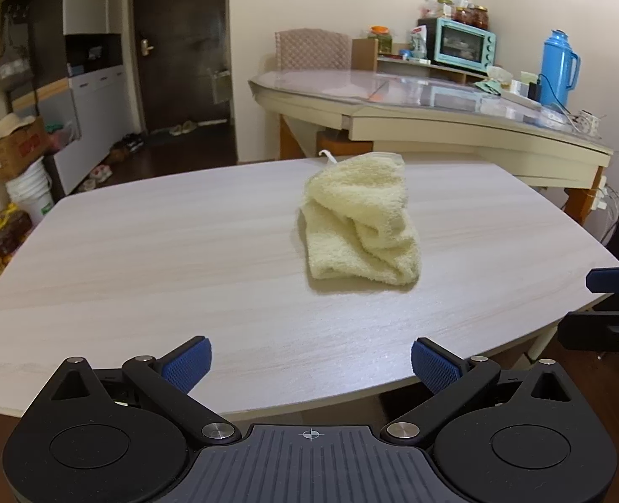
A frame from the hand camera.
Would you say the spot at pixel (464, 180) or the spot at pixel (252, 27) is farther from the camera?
spot at pixel (252, 27)

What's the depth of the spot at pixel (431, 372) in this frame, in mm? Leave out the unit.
112

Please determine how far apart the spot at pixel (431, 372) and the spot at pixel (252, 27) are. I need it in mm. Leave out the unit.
1937

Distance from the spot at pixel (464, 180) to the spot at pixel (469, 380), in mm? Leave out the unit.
430

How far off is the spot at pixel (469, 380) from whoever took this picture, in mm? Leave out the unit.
78

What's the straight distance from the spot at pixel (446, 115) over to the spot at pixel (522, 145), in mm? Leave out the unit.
235

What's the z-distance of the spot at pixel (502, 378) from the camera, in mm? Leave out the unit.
82

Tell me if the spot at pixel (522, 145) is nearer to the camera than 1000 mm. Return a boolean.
True

